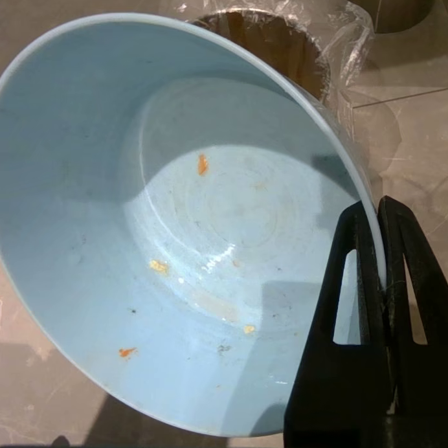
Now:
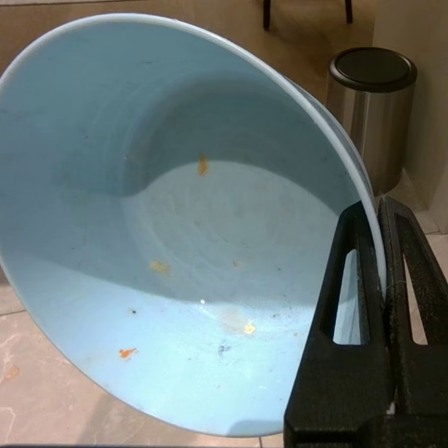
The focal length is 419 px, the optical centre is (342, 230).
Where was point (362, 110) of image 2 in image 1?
out of view
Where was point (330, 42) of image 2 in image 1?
out of view
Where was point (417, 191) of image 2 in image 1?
out of view
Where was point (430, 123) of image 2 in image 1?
out of view
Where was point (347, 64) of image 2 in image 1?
out of view
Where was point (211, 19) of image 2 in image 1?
out of view
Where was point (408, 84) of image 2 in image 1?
out of view
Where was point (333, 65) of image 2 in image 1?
out of view
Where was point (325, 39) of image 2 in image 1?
out of view
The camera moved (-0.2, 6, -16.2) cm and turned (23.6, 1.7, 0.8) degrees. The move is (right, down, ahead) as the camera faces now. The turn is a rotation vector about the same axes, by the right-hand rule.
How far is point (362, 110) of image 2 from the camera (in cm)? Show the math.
In image 1: out of view, so can't triangulate
Estimated depth ≈ 92.1 cm
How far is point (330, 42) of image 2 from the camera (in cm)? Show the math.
In image 1: out of view, so can't triangulate
Estimated depth ≈ 178.5 cm
